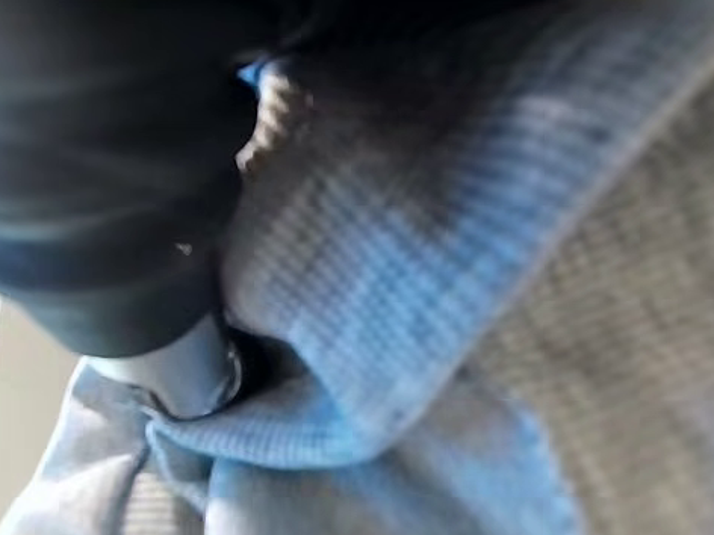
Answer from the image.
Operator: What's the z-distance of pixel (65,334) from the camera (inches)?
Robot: 3 inches.
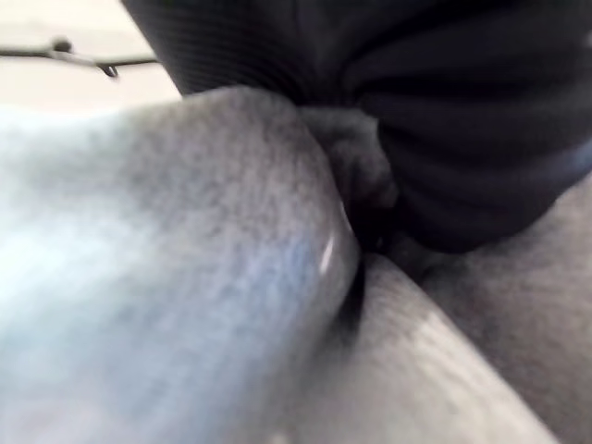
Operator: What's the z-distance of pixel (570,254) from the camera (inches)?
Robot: 3 inches.
